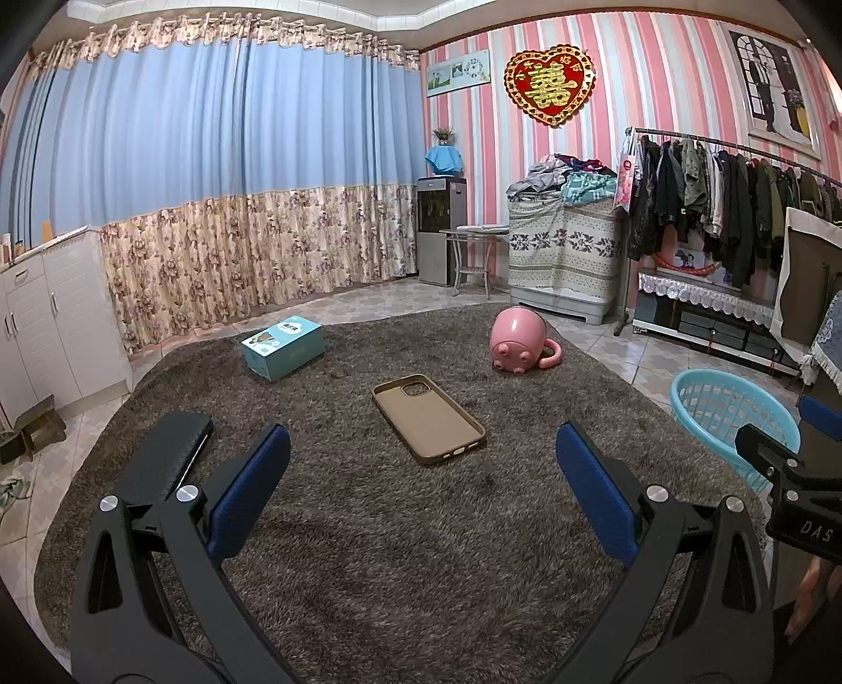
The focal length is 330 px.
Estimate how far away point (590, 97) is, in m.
1.762
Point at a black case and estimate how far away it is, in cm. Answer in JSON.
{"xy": [163, 458], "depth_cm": 24.4}
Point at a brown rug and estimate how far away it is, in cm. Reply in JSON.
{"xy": [421, 553], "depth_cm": 19.3}
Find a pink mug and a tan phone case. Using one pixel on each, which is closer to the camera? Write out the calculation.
Pink mug: at (519, 342), depth ≈ 41.0 cm
Tan phone case: at (428, 419), depth ≈ 34.5 cm
Depths: 34.5 < 41.0
Closer to the camera: tan phone case
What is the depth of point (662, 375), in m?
1.312
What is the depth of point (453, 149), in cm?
269.8
